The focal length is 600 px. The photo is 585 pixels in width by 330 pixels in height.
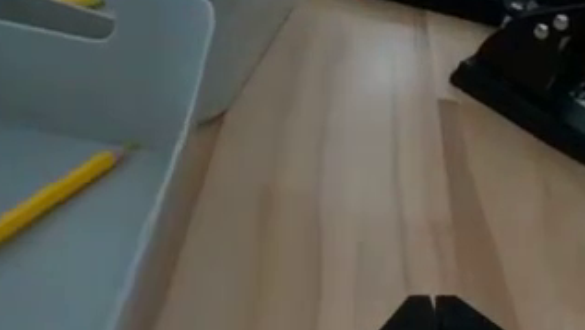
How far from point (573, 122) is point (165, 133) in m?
0.23

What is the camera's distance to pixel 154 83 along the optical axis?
0.25m

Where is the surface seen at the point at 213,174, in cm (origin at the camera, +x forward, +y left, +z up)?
(27.8, 3.4, -0.5)

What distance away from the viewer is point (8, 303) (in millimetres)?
211

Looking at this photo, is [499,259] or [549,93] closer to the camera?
[499,259]

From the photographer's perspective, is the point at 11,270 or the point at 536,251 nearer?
the point at 11,270

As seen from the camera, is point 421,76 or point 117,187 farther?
point 421,76

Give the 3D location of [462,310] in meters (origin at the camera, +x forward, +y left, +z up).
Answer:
(0.092, -0.027, -0.023)

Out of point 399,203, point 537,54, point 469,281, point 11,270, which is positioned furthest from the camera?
point 537,54

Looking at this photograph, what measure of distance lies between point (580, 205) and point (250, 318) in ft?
0.62

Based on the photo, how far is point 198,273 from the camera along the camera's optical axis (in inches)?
9.22

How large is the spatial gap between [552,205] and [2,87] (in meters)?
0.26

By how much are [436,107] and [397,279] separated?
5.45 inches

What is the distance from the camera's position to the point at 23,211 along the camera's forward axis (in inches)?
9.10

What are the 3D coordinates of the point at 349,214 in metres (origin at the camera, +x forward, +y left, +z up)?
(0.271, -0.026, -0.023)

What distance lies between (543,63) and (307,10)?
16.1 centimetres

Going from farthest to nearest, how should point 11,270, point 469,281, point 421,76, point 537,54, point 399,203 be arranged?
1. point 421,76
2. point 537,54
3. point 399,203
4. point 469,281
5. point 11,270

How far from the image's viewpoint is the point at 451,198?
290 millimetres

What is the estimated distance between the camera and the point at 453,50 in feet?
1.33

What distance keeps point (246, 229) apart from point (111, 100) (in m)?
0.07

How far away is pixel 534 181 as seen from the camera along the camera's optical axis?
311 millimetres

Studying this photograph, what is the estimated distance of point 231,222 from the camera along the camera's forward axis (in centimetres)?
25.8

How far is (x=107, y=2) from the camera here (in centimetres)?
23.8
